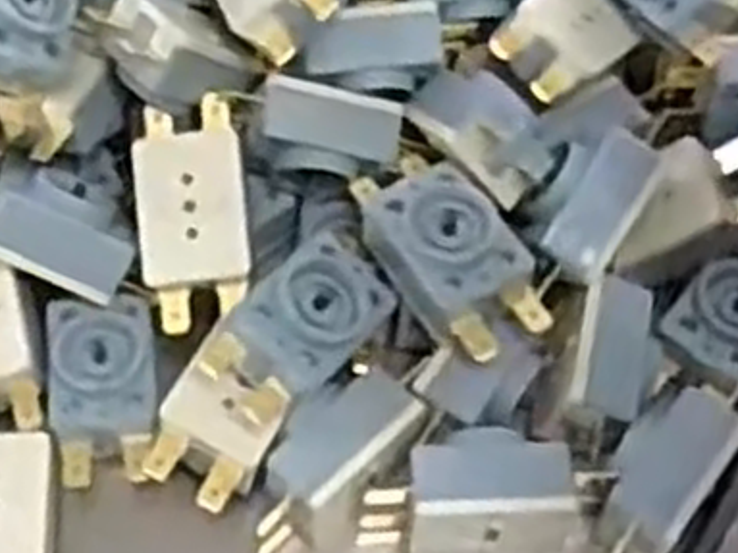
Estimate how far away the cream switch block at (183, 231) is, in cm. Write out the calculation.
Endpoints: (153, 107), (176, 337)
Physical size ≈ 5.8 cm
Size in the image = √((176 − 153)² + (337 − 107)²) = 231 px
Focal length ≈ 1420 px
Distance = focal length × physical size / size in the image = 1420 × 5.8 / 231 = 35.7 cm
